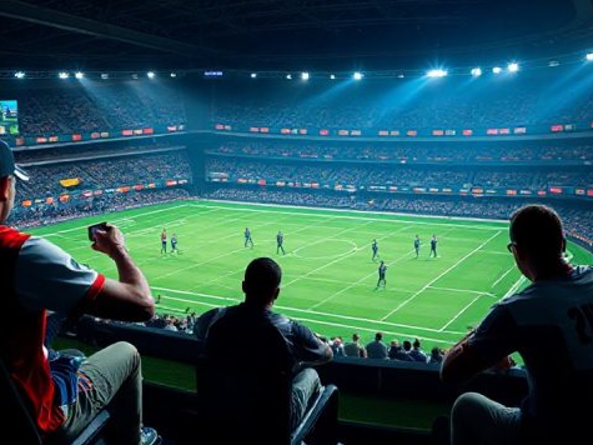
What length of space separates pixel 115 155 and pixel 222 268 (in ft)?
133

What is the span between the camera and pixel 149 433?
3947 millimetres

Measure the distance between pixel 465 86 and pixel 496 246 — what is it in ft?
113

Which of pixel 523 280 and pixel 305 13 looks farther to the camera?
pixel 305 13

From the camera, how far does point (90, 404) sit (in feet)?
11.1

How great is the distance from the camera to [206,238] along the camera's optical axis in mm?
50921

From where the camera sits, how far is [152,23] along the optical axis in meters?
53.1

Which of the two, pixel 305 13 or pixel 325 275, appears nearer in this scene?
pixel 325 275

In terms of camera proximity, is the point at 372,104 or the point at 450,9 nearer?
the point at 450,9

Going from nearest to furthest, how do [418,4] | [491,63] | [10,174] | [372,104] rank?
[10,174], [418,4], [491,63], [372,104]

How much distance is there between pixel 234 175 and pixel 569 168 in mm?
39024

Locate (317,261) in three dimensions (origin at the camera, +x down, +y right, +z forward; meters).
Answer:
(2.61, 1.41, 41.79)

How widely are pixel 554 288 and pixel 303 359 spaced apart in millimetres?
1609

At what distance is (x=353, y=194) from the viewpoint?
7097 cm

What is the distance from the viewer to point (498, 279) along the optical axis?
36.5 meters

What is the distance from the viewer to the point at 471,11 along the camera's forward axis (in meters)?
50.1

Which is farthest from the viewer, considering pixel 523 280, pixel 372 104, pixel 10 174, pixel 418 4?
pixel 372 104

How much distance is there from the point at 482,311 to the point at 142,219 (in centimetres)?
3878

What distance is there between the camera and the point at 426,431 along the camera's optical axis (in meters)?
5.27

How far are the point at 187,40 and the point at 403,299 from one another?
40.6 m

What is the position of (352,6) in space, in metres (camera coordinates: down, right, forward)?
(-16.34, 4.27, 47.99)

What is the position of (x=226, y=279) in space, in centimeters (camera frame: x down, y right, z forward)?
(339, -417, 3770)

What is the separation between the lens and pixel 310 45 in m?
66.9
